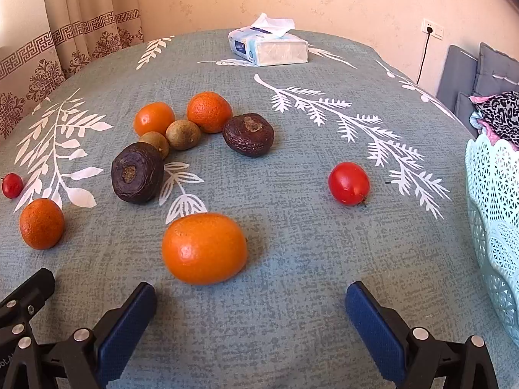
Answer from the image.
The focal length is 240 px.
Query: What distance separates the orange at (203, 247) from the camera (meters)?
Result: about 0.099m
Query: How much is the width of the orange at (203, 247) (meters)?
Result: about 0.040m
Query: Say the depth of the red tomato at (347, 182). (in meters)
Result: about 0.132m
